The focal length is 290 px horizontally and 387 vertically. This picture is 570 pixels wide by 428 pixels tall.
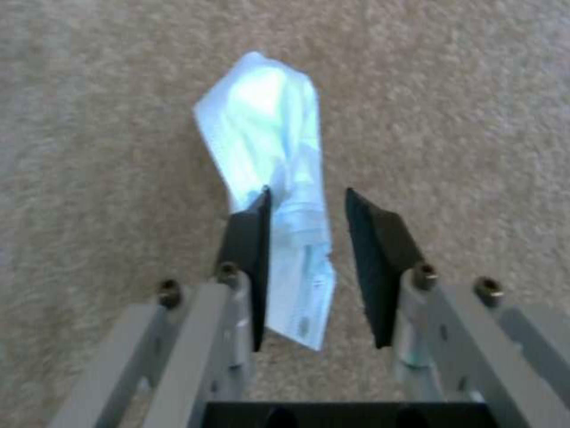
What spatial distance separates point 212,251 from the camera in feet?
0.518

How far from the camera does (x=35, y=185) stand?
163mm

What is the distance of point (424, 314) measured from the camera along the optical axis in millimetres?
79

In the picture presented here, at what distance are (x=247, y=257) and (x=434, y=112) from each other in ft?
0.474

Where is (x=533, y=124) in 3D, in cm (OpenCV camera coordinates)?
(15.0, -4.1, 17.3)

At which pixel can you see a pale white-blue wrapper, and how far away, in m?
(266, 119), 0.136 m

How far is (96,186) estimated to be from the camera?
0.535ft

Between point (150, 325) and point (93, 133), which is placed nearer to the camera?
point (150, 325)

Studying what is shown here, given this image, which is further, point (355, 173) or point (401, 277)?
point (355, 173)

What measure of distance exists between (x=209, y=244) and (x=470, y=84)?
0.175 metres

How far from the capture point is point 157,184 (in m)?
0.164

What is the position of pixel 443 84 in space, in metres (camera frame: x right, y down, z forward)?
(0.098, -0.060, 0.178)

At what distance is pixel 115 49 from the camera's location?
181 mm

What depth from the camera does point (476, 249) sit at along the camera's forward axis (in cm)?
15.9

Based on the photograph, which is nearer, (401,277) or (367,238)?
(401,277)

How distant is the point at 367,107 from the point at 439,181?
53 millimetres

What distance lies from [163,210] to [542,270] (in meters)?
0.212

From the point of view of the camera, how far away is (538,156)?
0.555 feet
